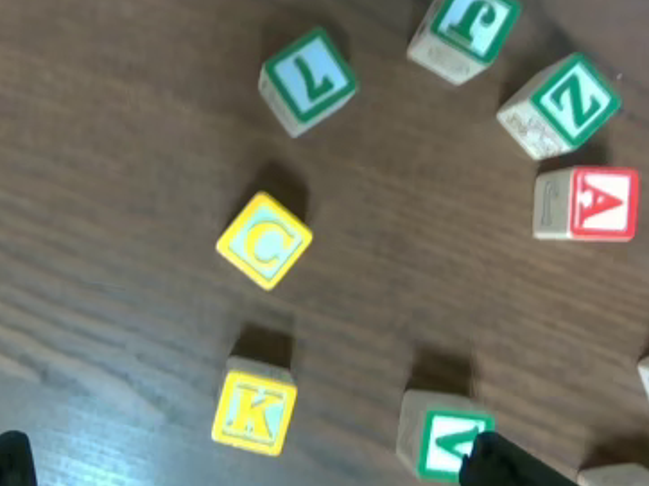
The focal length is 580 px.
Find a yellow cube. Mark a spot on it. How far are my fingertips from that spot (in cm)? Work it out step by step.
Where the fingertips would meet: pixel (239, 466), depth: about 9.5 cm
Yellow cube: pixel (266, 239), depth: about 24.0 cm
Forward = object depth - fingertip depth = 24.0 - 9.5 = 14.5 cm
Right of the fingertips: about 0.9 cm
Down from the fingertips: about -4.2 cm
Total distance = sqrt(forward^2 + right^2 + down^2) = sqrt(14.5^2 + 0.9^2 + (-4.2)^2) = 15.1 cm
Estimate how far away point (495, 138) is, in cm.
27.3
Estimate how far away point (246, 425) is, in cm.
24.2
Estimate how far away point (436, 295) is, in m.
0.275
